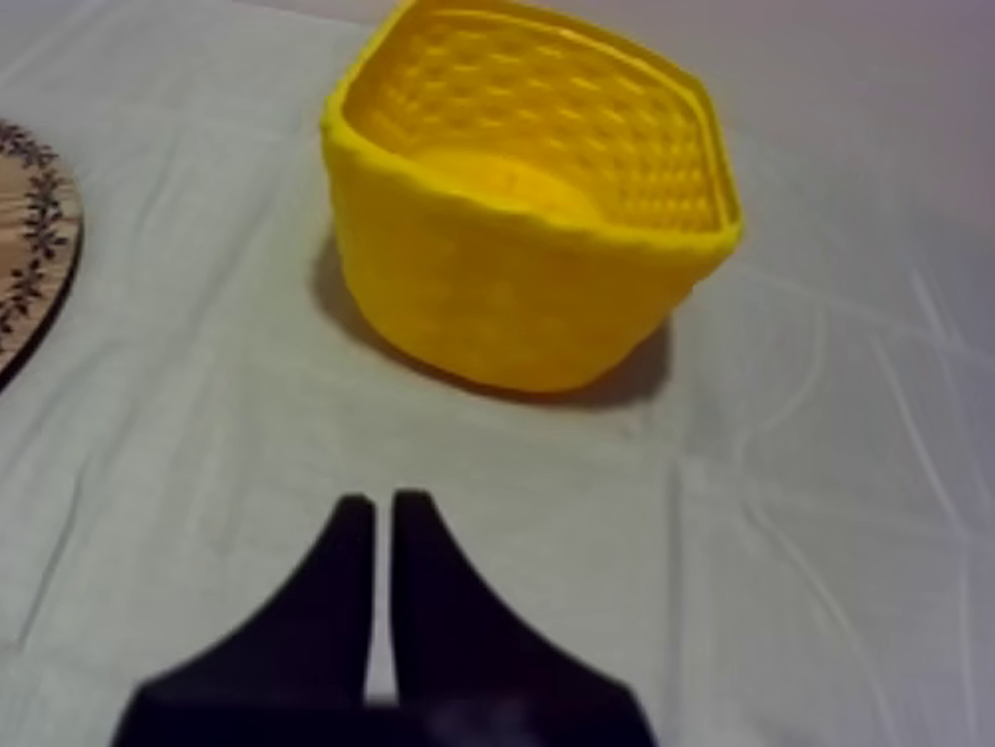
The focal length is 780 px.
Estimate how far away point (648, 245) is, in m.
0.266
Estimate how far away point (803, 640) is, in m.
0.289
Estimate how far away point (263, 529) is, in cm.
28.6
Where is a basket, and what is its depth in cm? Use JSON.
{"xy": [568, 261], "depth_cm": 27.4}
